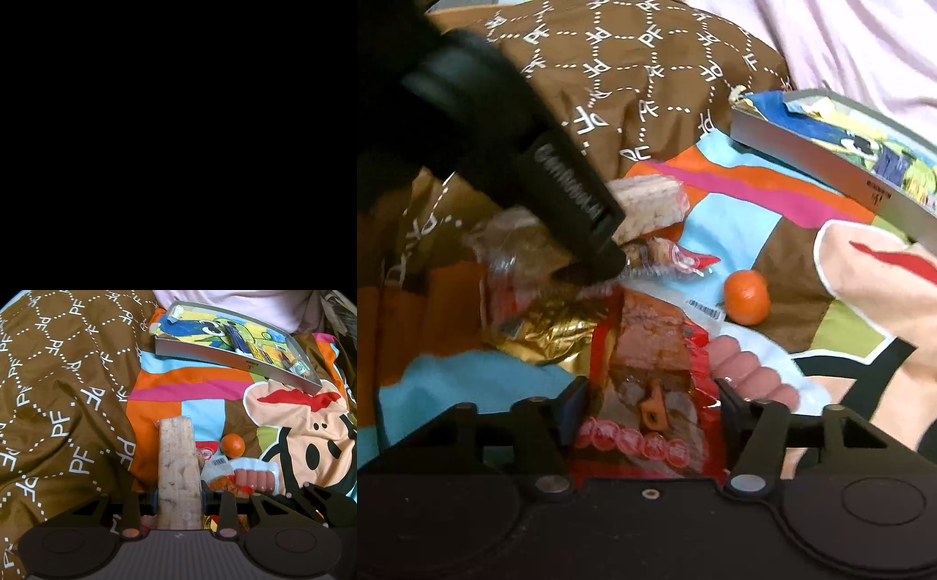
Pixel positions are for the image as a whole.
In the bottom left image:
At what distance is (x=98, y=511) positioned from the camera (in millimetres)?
72

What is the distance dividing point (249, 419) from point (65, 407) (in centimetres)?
24.1

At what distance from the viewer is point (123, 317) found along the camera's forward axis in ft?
0.69

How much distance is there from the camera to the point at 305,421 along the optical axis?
0.740 ft

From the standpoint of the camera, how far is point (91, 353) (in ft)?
0.57

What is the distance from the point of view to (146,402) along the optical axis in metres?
0.21

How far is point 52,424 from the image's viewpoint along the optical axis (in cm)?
14.7

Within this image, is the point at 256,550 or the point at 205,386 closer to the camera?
the point at 256,550

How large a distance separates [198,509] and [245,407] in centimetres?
17.5

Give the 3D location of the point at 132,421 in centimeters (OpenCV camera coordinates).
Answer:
(-6.0, -3.0, 20.5)

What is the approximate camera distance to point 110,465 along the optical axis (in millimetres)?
170

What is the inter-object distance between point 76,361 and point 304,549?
0.907ft

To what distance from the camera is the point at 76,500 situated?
0.13 meters

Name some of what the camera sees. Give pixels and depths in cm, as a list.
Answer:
- colourful quilt (200, 388): 23.6 cm
- shallow grey tray (223, 357): 24.1 cm
- round orange (233, 445): 21.4 cm

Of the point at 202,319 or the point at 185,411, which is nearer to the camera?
the point at 185,411

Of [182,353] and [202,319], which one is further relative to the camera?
[202,319]

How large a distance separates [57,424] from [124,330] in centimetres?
18.5

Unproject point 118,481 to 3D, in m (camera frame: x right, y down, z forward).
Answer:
(-0.066, 0.039, 0.167)
